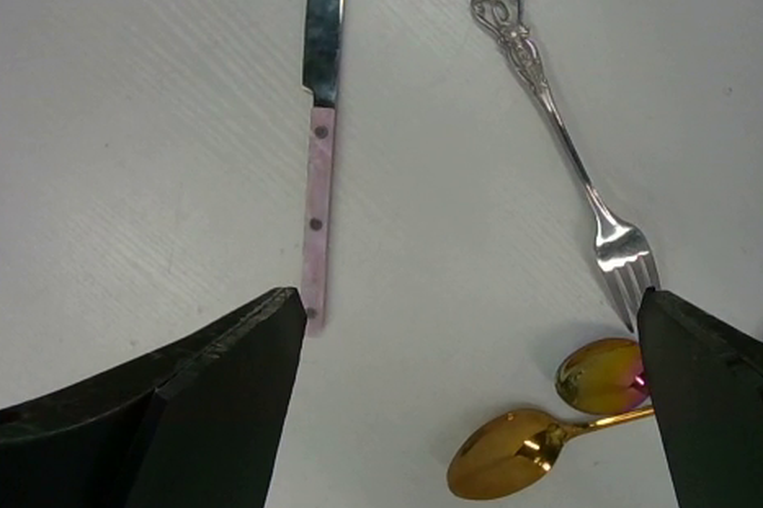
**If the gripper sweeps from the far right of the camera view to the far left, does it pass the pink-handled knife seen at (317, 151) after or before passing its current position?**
After.

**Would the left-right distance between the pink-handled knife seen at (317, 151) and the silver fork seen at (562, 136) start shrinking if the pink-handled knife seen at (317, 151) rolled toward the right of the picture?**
Yes.

